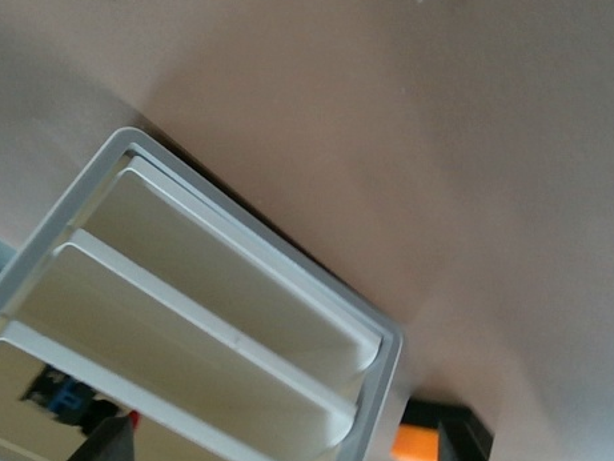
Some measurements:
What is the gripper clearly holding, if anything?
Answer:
Nothing that can be clearly seen
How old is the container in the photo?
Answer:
The photo can't tell its age
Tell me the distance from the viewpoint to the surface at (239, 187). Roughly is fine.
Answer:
384 mm
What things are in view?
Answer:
A pale divided container, a small dark item with blue and red parts, and an orange and black item
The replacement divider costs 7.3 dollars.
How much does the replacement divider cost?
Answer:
7.3 dollars
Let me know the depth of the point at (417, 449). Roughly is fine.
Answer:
517 mm
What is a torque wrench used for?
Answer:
It tightens a bolt or nut to a specific torque.
